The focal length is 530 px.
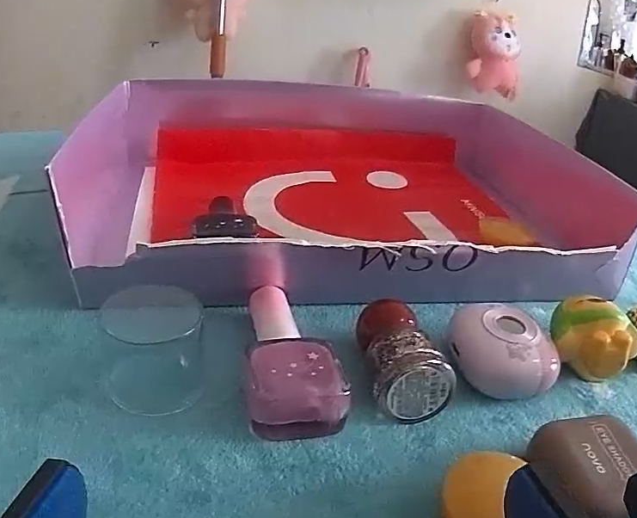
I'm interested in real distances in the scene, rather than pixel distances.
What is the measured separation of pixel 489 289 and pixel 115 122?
0.27 metres

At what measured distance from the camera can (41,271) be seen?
0.25 m

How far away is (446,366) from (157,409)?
104 mm

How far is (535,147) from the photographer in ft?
1.25

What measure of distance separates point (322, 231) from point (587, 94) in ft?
5.01

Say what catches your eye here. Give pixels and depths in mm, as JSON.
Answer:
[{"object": "nail polish bottle", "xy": [297, 384], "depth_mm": 174}]

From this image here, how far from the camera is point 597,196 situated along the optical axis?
12.38 inches

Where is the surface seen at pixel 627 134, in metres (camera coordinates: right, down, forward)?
(0.890, -0.379, 1.319)

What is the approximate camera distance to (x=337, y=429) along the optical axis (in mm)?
179

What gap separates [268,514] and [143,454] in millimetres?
47

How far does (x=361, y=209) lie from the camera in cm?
36.1

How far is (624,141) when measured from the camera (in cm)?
133.2

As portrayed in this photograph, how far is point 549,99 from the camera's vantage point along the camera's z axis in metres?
1.47

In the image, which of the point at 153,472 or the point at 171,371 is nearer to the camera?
the point at 153,472

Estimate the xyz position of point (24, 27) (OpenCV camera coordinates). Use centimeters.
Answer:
(-73.9, -61.8, 112.5)

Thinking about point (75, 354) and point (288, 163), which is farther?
point (288, 163)

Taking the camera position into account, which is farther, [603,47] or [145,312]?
[603,47]

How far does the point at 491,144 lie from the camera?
440 millimetres
